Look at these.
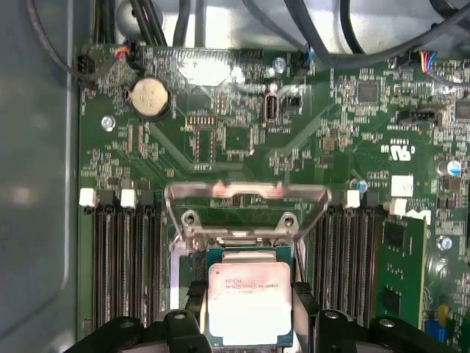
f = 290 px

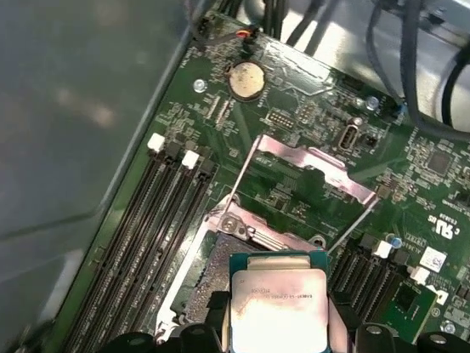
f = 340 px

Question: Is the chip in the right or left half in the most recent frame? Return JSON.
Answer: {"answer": "right"}

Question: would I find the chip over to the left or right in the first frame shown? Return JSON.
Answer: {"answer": "right"}

